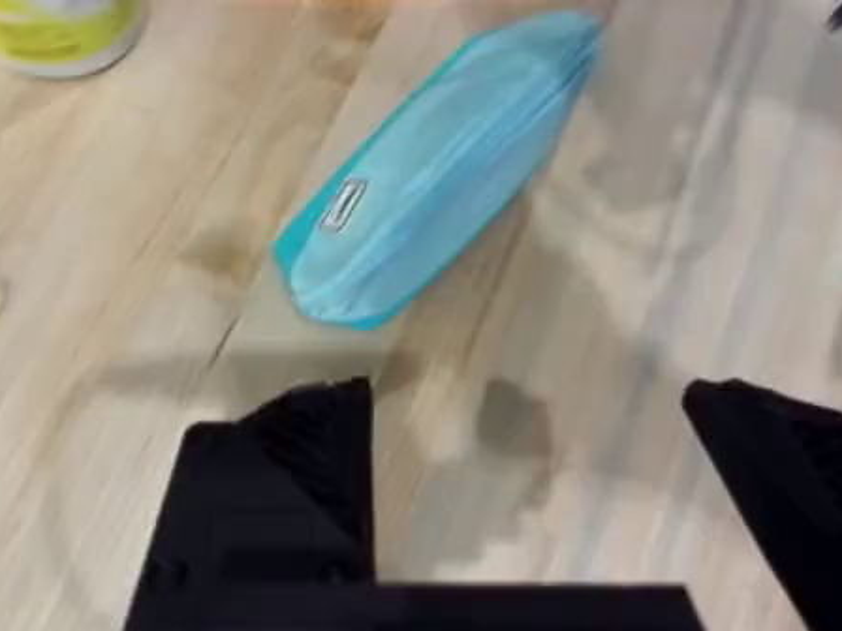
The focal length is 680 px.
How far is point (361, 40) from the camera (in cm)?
44.0
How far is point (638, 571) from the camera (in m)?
0.406
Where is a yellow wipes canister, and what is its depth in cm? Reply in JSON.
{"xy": [57, 38], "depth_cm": 36.7}
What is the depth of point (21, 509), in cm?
36.4
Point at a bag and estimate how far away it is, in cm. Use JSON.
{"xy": [459, 149], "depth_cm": 33.0}
